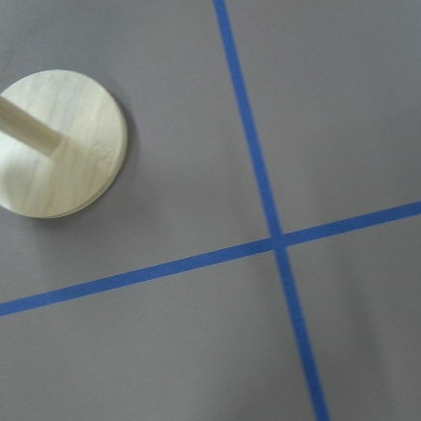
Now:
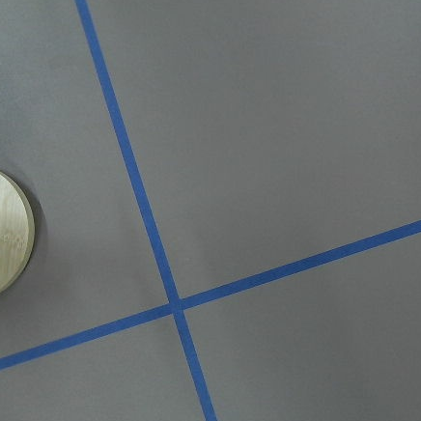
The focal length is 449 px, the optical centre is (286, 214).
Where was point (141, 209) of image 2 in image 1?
[247, 132]
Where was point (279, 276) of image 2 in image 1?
[401, 216]
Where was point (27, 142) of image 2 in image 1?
[129, 56]
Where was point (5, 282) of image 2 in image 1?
[87, 198]
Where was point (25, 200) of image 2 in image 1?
[120, 113]
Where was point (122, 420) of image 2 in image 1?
[201, 373]
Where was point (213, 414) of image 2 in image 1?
[313, 374]
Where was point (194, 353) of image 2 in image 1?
[295, 298]
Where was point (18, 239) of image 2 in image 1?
[109, 153]
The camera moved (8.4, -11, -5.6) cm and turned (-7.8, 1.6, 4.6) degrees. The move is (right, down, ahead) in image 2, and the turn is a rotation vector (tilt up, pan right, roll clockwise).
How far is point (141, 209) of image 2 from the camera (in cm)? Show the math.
Match in image 1: (247, 132)
Lens distortion: small
Without the rotation = (247, 132) rotated by (7.8, -1.6, -4.6) degrees = (224, 71)
Disparity in y = 71 - 209 = -138 px
Pixels from centre = 71 - 214 = -143 px
Depth = (focal length * move down - pixels from centre * move ahead) / disparity = (449 * (-11) - (-143) * (-5.6)) / (-138) = (-4939 - 800.8) / (-138) = -5739.8 / (-138) = 41.6 cm
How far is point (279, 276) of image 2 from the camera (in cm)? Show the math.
Match in image 1: (401, 216)
Lens distortion: small
Without the rotation = (401, 216) rotated by (7.8, -1.6, -4.6) degrees = (386, 146)
Disparity in y = 146 - 276 = -130 px
Pixels from centre = 146 - 214 = -68 px
Depth = (focal length * move down - pixels from centre * move ahead) / disparity = (449 * (-11) - (-68) * (-5.6)) / (-130) = (-4939 - 380.8) / (-130) = -5319.8 / (-130) = 40.9 cm
